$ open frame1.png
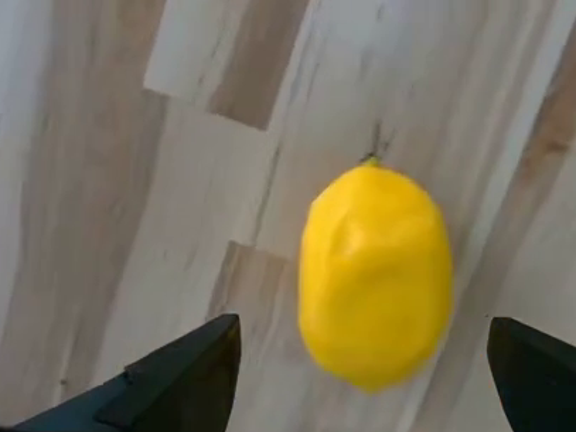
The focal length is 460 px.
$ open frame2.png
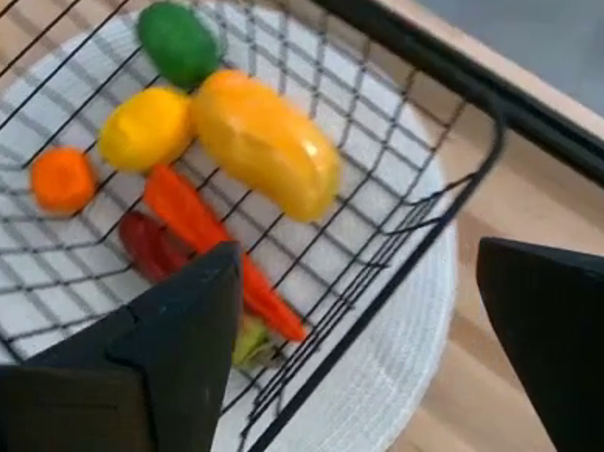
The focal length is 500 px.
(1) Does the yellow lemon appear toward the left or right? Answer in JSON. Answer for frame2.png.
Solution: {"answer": "left"}
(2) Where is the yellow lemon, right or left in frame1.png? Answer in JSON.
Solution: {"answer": "right"}
